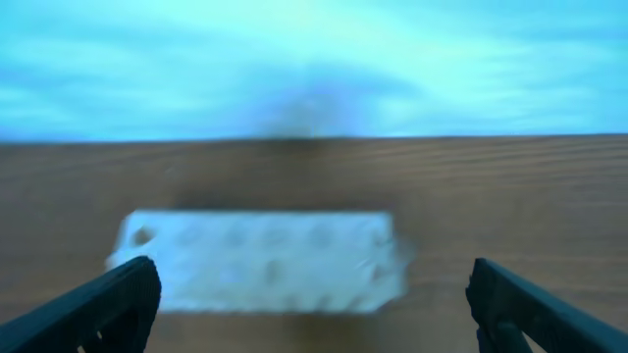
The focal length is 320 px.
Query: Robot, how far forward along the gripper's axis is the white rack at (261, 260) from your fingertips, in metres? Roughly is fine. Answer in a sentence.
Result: Depth-wise, along the approach, the white rack at (261, 260) lies in front of the fingers by 0.07m.
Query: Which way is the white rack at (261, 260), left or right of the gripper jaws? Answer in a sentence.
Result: The white rack at (261, 260) is positioned to the gripper's left.
